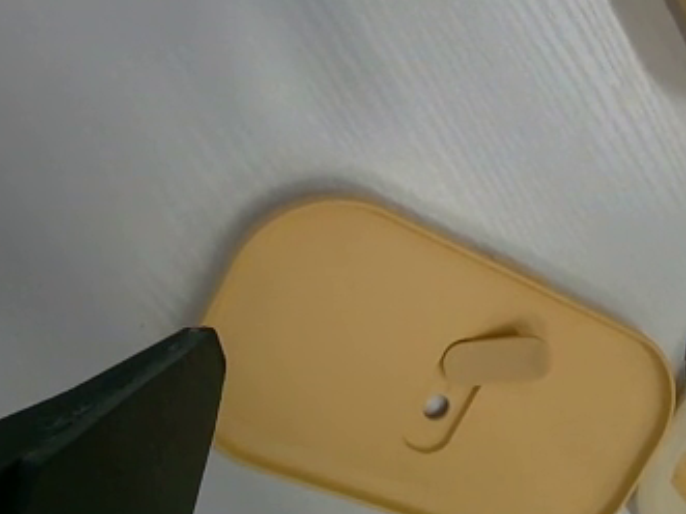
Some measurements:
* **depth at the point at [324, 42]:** 10.1 in
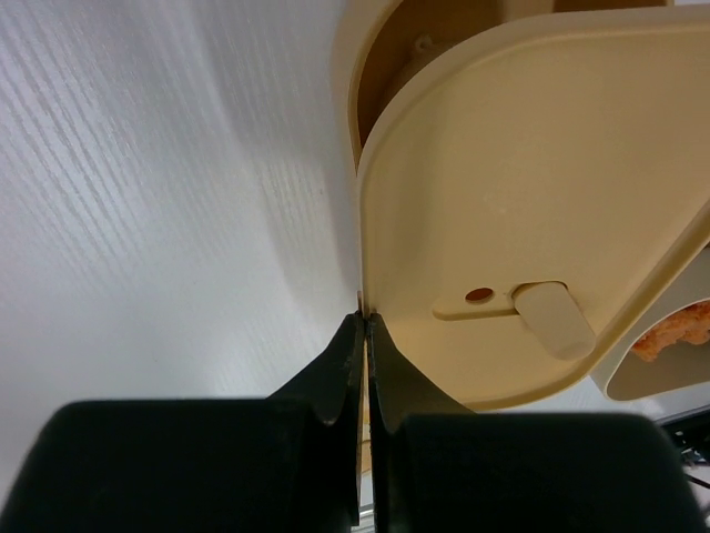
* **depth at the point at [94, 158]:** 6.0 in
